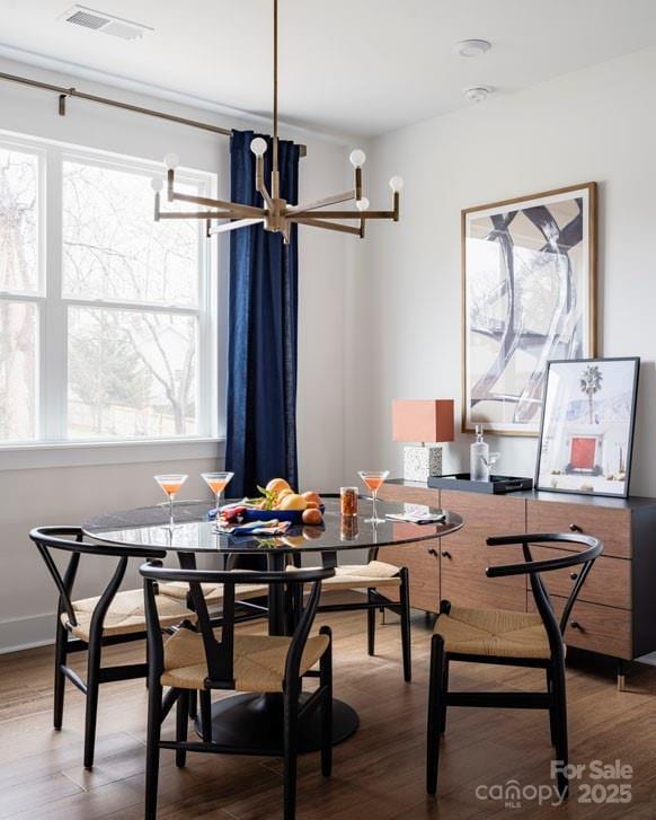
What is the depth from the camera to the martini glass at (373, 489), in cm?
303.3
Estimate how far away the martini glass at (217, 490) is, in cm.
299.2
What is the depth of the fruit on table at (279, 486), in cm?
313.5
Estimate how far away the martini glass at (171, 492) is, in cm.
286.9
